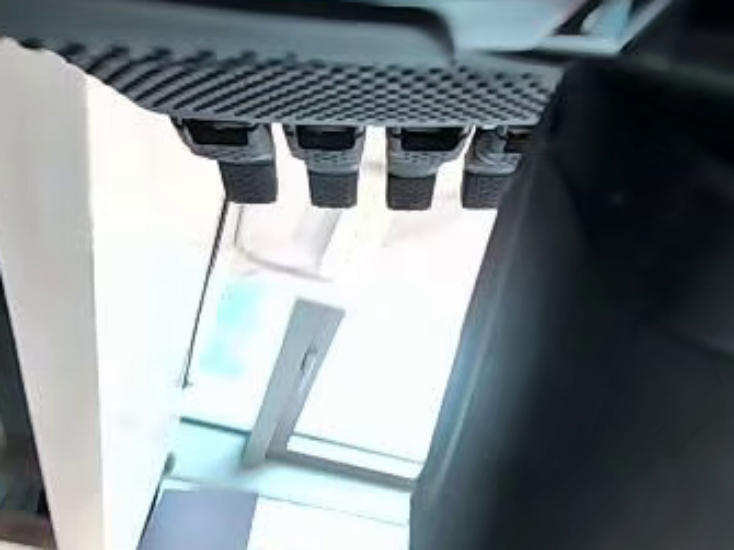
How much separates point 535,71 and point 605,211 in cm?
2.3

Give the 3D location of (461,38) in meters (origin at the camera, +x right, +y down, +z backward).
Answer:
(0.008, -0.020, -0.058)

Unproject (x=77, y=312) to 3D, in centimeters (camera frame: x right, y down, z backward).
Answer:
(-13.4, 1.8, -30.9)

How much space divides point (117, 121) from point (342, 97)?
0.205 m

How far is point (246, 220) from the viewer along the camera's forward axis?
105.0cm

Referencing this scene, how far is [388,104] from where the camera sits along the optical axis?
0.081 meters

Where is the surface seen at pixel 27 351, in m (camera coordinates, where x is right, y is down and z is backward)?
(-0.172, 0.040, -0.337)

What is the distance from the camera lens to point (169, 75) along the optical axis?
0.254ft

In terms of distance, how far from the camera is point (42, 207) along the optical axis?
260mm

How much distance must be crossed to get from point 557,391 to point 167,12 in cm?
4.3

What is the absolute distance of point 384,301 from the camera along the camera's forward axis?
1.175 meters

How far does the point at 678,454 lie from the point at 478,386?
1.6 centimetres

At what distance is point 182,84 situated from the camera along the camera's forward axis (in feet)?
0.262

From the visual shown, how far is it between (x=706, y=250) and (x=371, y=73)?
40mm

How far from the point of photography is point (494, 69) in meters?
0.065

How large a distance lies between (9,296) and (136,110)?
0.104 metres

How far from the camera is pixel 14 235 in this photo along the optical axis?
0.898 feet

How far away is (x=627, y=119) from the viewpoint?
0.155 feet
